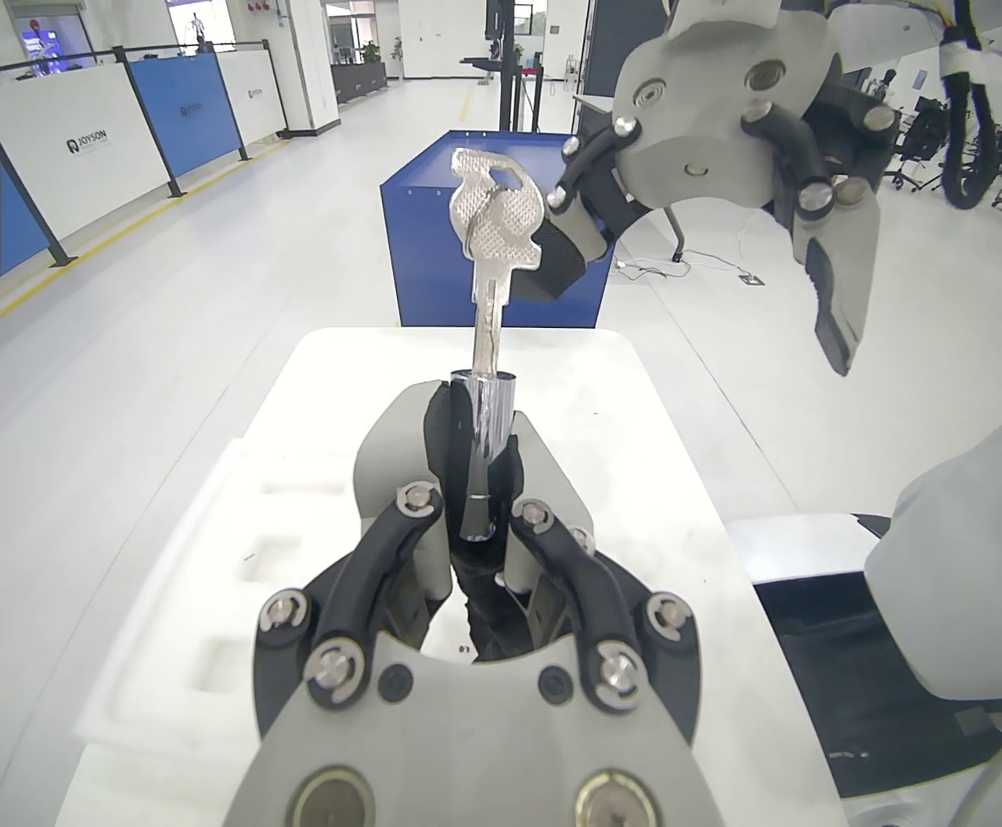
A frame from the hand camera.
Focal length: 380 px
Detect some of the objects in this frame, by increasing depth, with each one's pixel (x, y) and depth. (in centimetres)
- white foam tray: [175, 681]; 27.6 cm
- blue box: [433, 275]; 70.4 cm
- blue partition panel: [185, 101]; 321.9 cm
- white partition panel: [248, 77]; 403.4 cm
- green potted plant: [370, 53]; 551.8 cm

